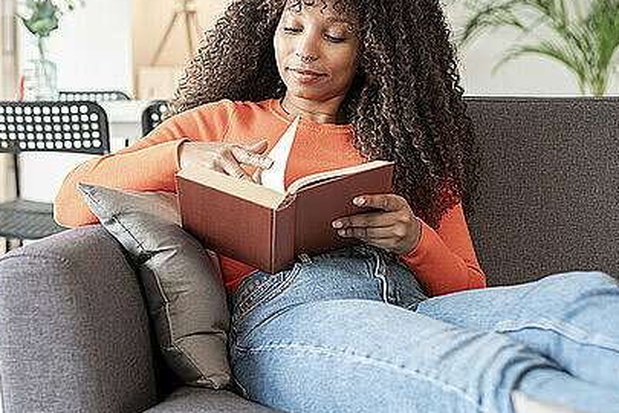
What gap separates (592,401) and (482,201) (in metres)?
0.91

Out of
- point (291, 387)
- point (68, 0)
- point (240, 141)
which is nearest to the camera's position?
point (291, 387)

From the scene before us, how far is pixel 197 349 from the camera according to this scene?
1669 mm

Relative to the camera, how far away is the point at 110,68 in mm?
4652

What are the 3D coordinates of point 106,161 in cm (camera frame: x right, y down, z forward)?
(-34, -8, 190)

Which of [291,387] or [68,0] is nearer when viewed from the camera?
[291,387]

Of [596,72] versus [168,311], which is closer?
[168,311]

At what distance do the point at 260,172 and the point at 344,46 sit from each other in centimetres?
35

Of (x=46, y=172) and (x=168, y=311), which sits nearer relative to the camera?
(x=168, y=311)

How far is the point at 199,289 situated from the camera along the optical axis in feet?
5.53

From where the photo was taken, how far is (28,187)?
15.3ft

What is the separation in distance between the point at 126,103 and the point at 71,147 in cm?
50

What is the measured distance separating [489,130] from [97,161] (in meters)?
0.75

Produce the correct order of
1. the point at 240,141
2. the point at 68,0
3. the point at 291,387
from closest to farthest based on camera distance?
the point at 291,387 → the point at 240,141 → the point at 68,0

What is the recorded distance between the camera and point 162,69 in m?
4.68

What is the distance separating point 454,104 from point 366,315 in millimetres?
634

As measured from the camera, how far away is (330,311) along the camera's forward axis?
5.25 feet

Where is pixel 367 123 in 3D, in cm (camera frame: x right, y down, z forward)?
(10, -14, 196)

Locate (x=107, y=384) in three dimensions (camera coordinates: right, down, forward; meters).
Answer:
(-0.27, 0.24, 1.52)

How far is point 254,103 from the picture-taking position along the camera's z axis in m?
2.05

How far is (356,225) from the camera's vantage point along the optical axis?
1.72 m

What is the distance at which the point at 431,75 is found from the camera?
2015 millimetres

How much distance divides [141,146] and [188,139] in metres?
0.08
